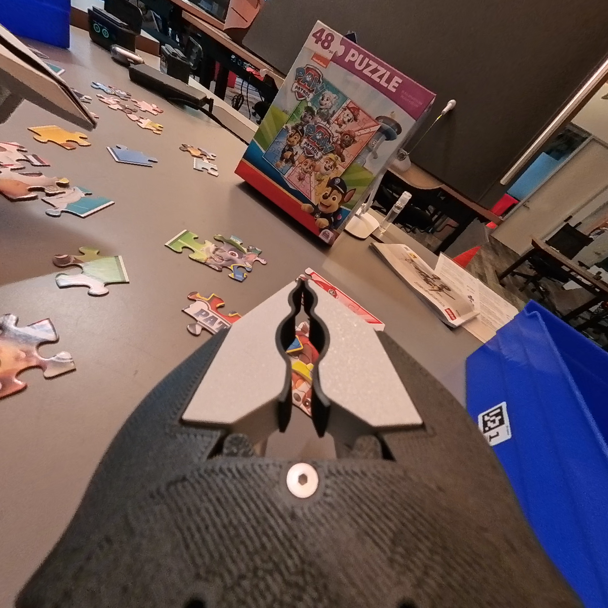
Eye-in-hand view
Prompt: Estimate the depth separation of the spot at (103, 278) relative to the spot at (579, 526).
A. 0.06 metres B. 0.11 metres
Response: A

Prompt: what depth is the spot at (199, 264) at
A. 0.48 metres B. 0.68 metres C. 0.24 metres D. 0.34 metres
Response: C

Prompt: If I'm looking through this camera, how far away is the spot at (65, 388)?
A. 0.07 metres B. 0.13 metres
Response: B

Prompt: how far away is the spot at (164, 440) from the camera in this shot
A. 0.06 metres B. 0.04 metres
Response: A

